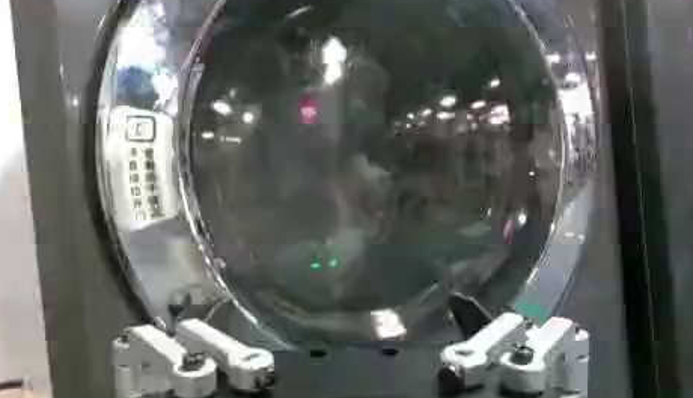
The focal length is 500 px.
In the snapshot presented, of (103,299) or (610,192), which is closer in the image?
(103,299)

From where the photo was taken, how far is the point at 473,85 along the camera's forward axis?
601 mm

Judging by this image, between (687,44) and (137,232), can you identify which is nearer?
(137,232)

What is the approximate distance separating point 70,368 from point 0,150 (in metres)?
0.88

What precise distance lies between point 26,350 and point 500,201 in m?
1.11

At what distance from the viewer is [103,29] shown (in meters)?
0.43

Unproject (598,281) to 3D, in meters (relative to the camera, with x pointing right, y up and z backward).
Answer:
(0.342, -0.112, -0.692)

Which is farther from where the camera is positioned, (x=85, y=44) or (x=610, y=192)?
(x=610, y=192)

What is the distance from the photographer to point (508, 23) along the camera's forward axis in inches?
22.51

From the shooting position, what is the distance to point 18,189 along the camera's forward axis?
111.2cm

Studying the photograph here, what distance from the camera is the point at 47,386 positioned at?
89.1cm

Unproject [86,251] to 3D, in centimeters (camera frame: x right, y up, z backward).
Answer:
(-23.8, -4.7, -44.3)

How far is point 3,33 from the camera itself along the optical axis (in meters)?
1.09

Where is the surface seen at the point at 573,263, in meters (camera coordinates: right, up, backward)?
(0.267, -0.076, -0.601)

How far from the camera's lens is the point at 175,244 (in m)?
0.46

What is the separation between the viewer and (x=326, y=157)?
58.2 centimetres

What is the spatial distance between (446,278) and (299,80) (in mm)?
294

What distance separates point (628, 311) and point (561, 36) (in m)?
0.40

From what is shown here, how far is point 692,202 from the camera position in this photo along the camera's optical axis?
0.70 meters

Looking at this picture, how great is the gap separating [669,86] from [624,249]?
0.23 metres

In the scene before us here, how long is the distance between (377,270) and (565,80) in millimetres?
314
